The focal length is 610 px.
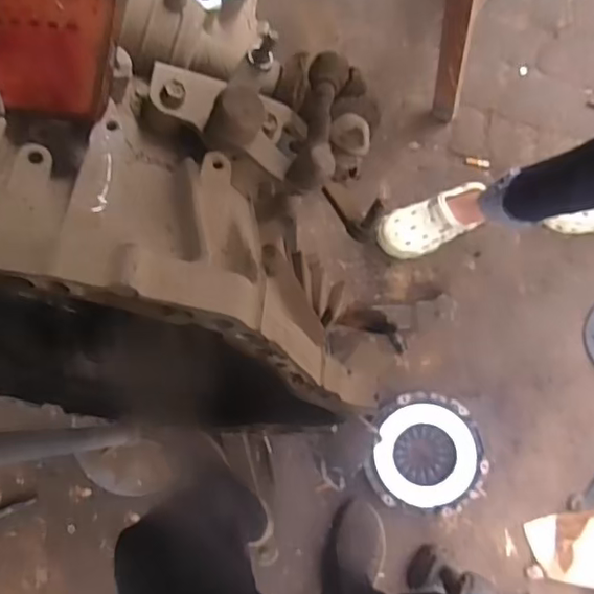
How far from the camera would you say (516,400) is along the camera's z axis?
1.359m

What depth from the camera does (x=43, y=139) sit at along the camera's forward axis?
357 mm

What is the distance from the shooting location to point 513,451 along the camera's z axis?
4.427ft

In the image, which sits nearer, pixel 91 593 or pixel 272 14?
pixel 91 593

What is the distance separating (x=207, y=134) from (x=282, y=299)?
11.8 centimetres

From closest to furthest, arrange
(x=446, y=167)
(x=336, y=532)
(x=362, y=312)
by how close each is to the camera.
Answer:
(x=362, y=312) → (x=336, y=532) → (x=446, y=167)

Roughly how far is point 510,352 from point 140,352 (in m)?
0.996

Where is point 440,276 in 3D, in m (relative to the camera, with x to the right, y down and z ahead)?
(0.316, -0.044, 1.402)

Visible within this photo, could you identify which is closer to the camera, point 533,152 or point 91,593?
point 91,593

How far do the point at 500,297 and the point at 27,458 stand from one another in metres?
1.125

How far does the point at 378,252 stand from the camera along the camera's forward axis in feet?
4.588

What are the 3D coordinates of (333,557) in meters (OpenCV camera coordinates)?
(0.073, 0.542, 1.256)

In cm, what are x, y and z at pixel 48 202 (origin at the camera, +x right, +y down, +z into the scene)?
(-13.4, -5.1, 31.6)

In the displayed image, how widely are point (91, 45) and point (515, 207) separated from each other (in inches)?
40.02

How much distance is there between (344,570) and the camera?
1.227m

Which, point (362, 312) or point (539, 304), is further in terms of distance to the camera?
point (539, 304)

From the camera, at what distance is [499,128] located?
1.450m

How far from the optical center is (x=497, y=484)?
1343 mm

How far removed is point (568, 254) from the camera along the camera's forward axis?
1.402m

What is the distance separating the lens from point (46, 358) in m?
0.534

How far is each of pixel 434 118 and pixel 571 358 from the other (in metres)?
0.607

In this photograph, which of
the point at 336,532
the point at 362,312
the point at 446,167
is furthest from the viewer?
the point at 446,167

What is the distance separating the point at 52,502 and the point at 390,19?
137.3 cm
